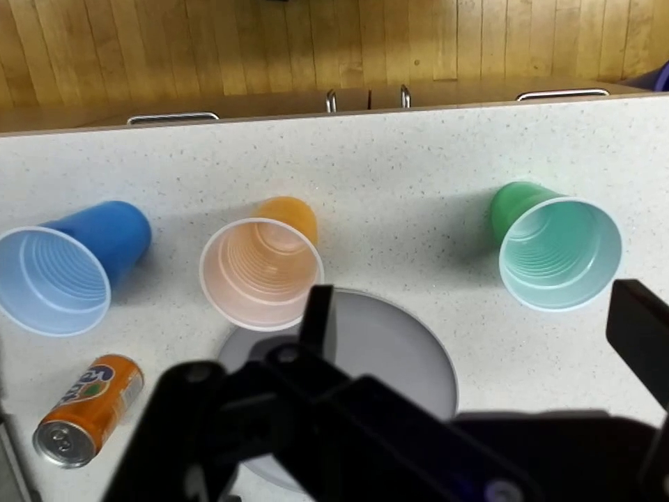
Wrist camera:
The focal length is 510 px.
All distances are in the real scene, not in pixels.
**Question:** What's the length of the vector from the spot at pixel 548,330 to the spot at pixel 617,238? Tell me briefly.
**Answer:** I'd say 0.184 m.

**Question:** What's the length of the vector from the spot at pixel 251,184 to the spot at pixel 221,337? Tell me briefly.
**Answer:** I'd say 0.170 m.

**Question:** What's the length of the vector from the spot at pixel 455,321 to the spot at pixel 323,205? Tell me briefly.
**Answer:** I'd say 0.182 m.

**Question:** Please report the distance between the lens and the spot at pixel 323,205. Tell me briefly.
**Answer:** Around 0.484 m.

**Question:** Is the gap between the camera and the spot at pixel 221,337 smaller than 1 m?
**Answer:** yes

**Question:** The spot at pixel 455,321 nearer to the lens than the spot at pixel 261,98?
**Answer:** yes

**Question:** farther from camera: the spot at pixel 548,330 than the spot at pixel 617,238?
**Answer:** yes

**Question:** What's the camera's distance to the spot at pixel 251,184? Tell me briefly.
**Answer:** Maybe 0.481 m.

